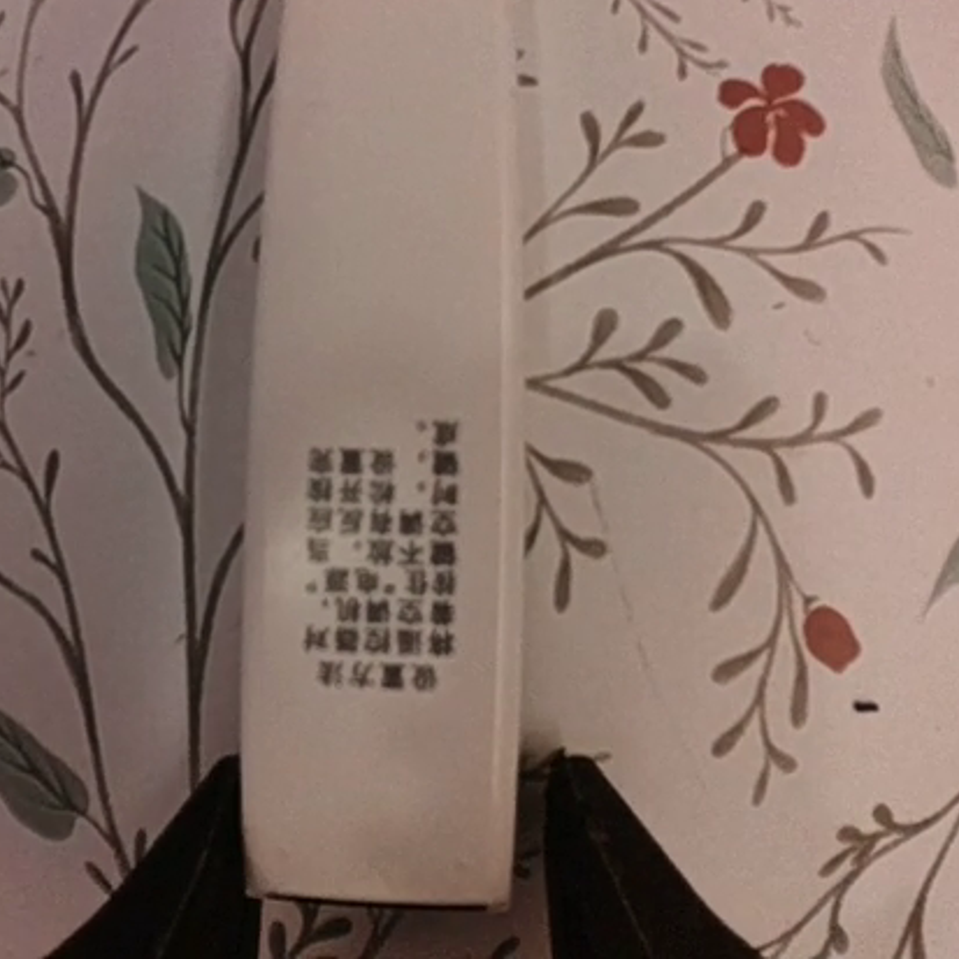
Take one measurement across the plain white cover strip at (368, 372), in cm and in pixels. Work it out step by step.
Actual span: about 2.7 cm
Opposite edges: (254, 370), (519, 376)
Apparent span = sqrt((519 - 254)^2 + (376 - 370)^2) = 265 px
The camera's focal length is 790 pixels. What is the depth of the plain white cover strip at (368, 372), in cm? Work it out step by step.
Depth = focal length * actual span / apparent span = 790 * 2.7 / 265 = 8.0 cm
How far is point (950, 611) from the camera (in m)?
0.094
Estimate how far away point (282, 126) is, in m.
0.085
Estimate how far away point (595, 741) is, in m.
0.096
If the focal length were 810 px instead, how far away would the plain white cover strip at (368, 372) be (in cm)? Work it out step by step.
Depth = focal length * actual span / apparent span = 810 * 2.7 / 265 = 8.3 cm
